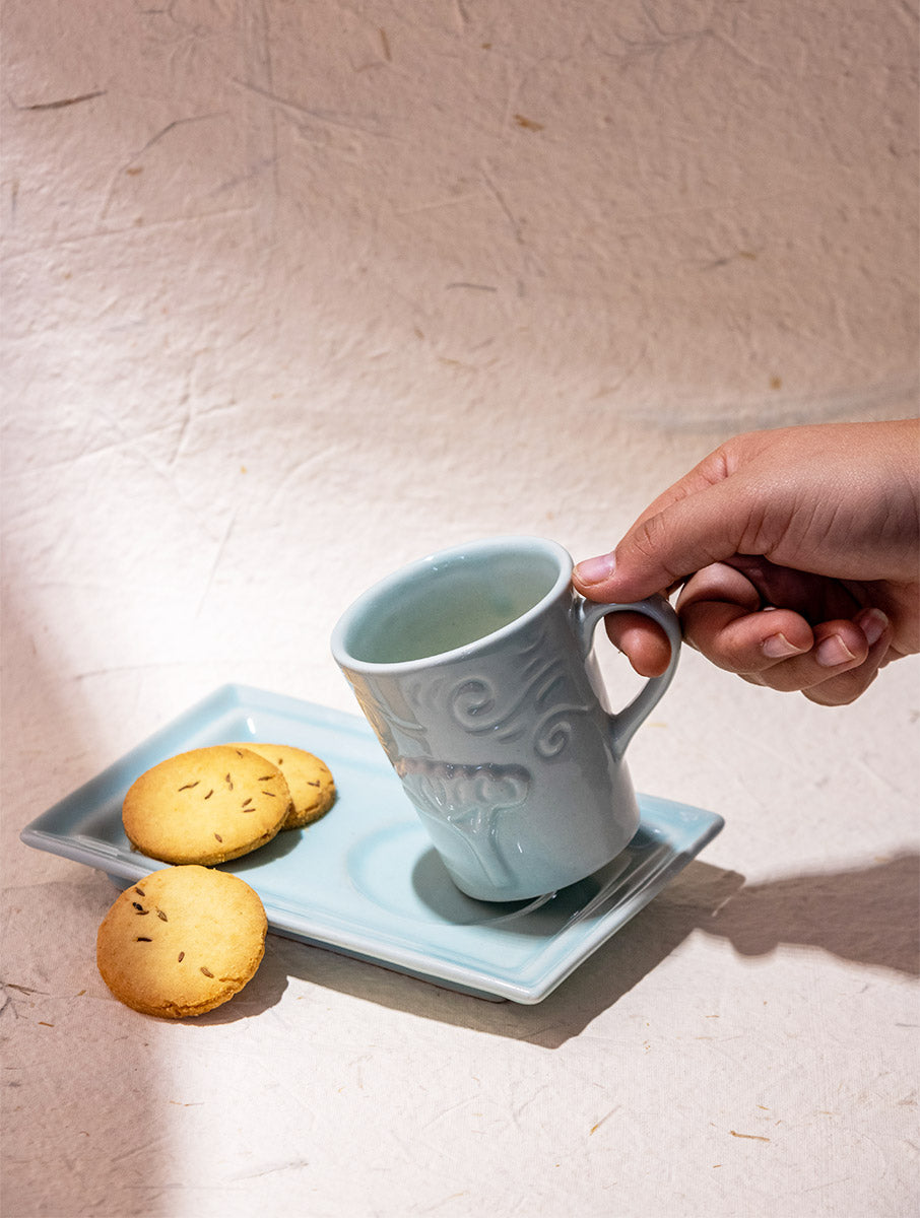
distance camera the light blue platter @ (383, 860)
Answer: 65.8 cm.
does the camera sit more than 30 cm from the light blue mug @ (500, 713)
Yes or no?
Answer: Yes.
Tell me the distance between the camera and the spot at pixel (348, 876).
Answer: 64.8 cm.
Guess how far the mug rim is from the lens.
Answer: 62.5 cm.
